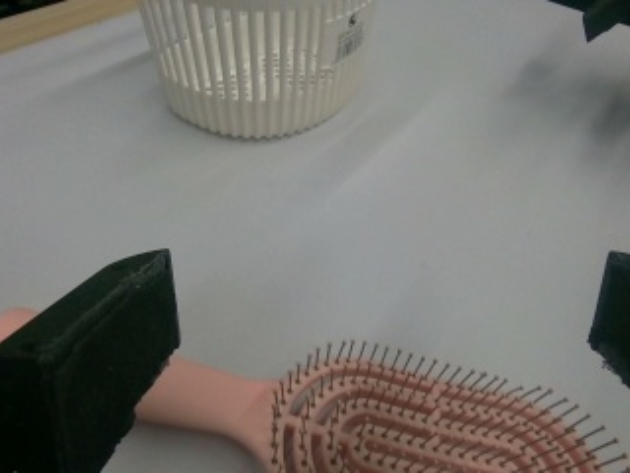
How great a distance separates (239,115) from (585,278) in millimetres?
222

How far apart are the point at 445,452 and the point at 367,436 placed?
31mm

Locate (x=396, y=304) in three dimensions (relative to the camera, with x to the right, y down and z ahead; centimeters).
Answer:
(4.1, 3.4, 20.9)

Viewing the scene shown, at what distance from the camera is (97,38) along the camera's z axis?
353 millimetres

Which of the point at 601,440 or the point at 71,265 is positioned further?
the point at 71,265

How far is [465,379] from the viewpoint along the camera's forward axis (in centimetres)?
18.6

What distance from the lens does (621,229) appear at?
254 mm

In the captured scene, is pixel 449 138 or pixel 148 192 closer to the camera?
pixel 148 192

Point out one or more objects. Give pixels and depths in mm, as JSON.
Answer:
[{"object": "hairbrush", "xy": [402, 418], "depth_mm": 164}]

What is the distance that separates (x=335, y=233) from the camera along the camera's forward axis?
23.6cm

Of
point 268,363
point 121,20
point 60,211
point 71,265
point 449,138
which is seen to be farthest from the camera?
point 121,20

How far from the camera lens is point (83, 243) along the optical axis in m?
0.22

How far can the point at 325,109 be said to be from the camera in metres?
0.28

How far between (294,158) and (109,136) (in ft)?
0.38

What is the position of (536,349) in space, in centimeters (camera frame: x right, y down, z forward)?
(10.7, 5.5, 19.8)

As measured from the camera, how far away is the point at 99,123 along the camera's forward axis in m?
0.28

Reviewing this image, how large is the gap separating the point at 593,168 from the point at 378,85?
0.17 metres

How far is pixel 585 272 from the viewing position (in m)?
0.23
